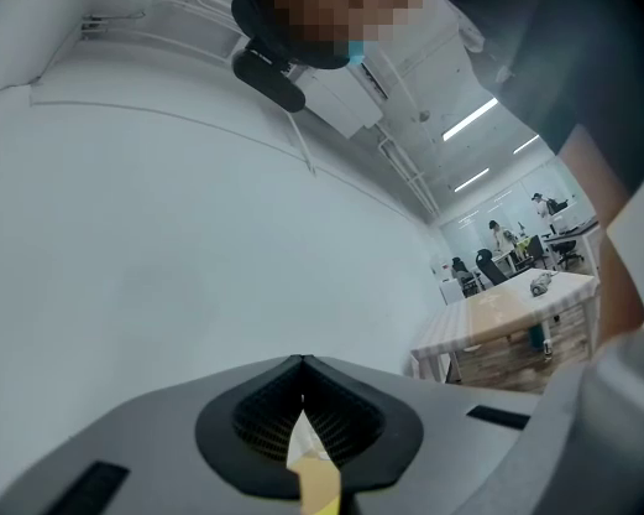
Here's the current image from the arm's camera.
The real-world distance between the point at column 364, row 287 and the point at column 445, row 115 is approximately 3.58 metres.
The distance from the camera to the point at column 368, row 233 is 1.51 metres.
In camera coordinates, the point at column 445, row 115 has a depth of 2.53 metres.
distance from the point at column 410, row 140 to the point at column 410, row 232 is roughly 1.83 metres
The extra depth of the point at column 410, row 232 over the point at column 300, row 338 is 2.39 metres.
